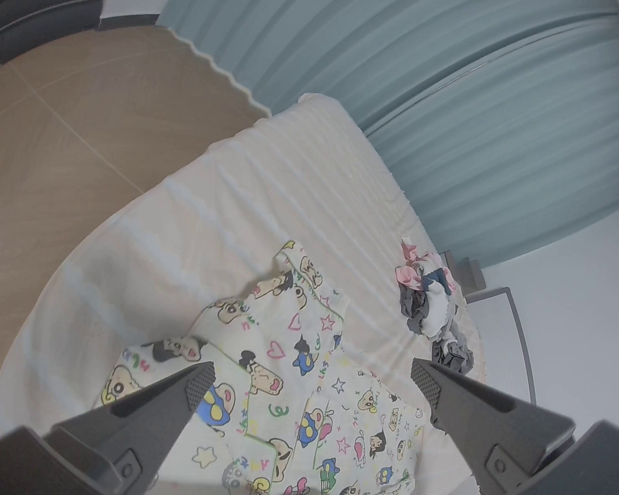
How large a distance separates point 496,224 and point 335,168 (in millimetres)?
1667

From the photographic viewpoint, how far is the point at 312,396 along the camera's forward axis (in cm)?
23.4

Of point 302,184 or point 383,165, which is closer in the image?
point 302,184

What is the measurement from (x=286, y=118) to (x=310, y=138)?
8.6 cm

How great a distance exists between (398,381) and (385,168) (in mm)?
1024

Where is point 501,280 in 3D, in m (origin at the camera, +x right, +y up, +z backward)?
(1.793, -0.280, -1.495)

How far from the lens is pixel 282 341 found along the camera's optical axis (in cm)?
22.7

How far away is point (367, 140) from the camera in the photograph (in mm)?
1025

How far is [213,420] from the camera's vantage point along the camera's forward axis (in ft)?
0.453

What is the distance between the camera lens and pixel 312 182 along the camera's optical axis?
1.481ft

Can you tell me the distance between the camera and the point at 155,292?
168 millimetres

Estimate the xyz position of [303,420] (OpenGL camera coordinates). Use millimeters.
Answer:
(-8, -212, -209)

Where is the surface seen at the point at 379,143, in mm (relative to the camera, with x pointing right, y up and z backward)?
(448, 679, -1251)

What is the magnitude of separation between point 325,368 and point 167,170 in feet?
2.637

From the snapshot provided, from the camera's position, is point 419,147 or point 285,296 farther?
point 419,147

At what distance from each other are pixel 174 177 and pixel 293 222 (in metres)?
0.194

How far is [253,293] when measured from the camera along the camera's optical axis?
0.730 feet

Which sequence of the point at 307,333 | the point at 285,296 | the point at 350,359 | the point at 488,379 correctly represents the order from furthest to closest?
the point at 488,379, the point at 350,359, the point at 307,333, the point at 285,296

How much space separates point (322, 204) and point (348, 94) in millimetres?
1067

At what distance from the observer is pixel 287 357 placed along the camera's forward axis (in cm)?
23.0

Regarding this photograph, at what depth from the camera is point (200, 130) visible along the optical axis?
824mm

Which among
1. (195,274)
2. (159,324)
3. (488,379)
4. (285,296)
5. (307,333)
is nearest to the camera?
(159,324)

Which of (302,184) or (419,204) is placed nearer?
(302,184)
